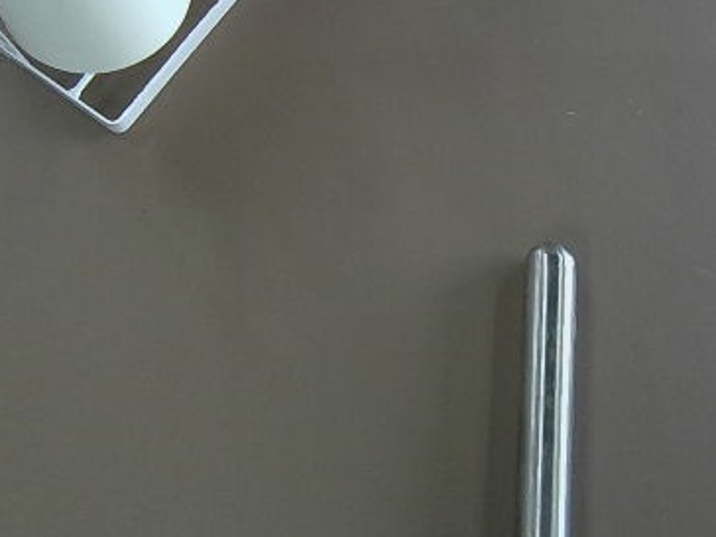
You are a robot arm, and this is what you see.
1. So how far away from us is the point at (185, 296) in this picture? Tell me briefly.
It's roughly 43.2 centimeters from the lens.
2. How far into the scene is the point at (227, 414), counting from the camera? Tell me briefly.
The depth is 42.5 centimeters.
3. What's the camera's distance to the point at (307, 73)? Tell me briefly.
I'd estimate 45.1 centimeters.
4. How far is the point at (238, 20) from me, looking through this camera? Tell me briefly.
About 45.4 centimeters from the camera.
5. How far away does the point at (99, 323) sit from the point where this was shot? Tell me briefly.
42.9 centimeters, roughly.
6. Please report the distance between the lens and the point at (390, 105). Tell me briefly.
Looks like 45.0 centimeters.
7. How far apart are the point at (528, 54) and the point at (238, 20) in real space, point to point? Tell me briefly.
Approximately 14.6 centimeters.
